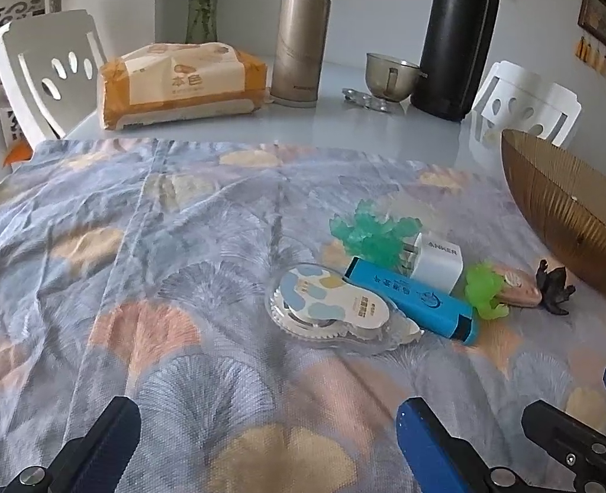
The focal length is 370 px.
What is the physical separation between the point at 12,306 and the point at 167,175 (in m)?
0.159

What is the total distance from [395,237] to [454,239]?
0.096 m

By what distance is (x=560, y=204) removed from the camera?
231mm

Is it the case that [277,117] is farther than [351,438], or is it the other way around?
[277,117]

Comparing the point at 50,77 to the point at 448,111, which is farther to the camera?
the point at 448,111

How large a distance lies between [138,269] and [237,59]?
1.059ft

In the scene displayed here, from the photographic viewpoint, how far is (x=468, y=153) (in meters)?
0.475

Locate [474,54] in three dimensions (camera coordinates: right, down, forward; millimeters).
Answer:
(306, -347, 530)

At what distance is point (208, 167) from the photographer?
292 mm

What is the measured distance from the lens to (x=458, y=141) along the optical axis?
0.514m

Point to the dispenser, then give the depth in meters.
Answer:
[328, 310], 0.168 meters

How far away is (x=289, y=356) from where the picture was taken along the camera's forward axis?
160 millimetres

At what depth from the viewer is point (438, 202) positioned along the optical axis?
0.315 metres

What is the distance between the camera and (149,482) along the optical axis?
101mm

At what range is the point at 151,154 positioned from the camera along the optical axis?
30.2 centimetres

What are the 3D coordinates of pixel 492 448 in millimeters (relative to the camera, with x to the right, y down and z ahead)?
(93, 89, 135)

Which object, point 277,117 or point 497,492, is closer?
point 497,492

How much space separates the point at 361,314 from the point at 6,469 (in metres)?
0.174
